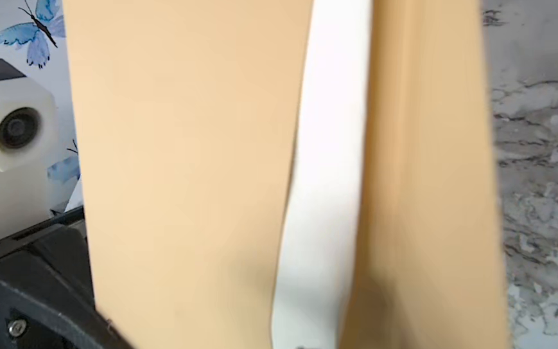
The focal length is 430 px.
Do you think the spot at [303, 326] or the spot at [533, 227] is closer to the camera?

the spot at [303, 326]

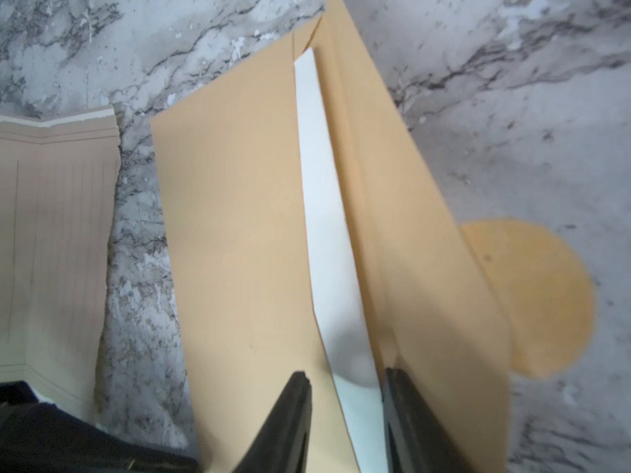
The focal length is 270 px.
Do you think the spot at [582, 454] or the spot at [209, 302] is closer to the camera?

the spot at [582, 454]

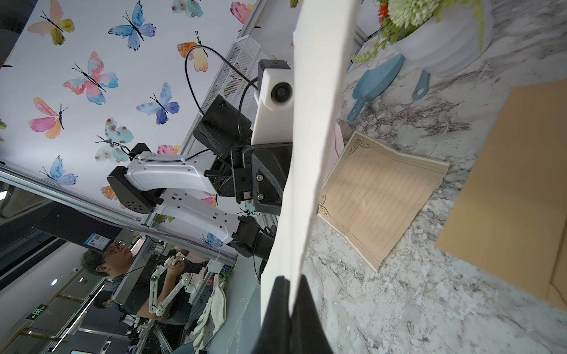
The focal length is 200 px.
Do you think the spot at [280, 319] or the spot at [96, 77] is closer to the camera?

the spot at [280, 319]

